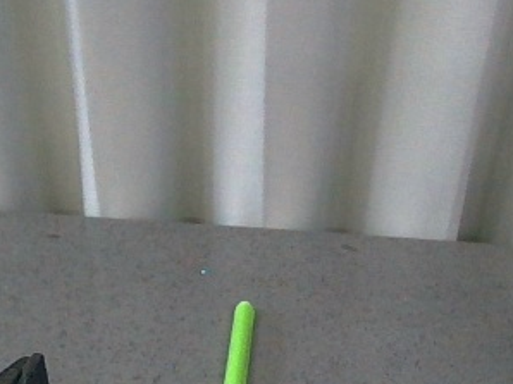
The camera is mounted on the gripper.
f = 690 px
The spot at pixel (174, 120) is 0.100 meters above the tabletop.
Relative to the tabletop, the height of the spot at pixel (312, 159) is 0.075 meters.
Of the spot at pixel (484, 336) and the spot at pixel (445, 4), the spot at pixel (484, 336) is lower.
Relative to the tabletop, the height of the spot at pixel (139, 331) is 0.000 meters.
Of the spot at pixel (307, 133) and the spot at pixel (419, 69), the spot at pixel (419, 69) is higher.
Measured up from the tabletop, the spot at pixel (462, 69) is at 0.176 meters.
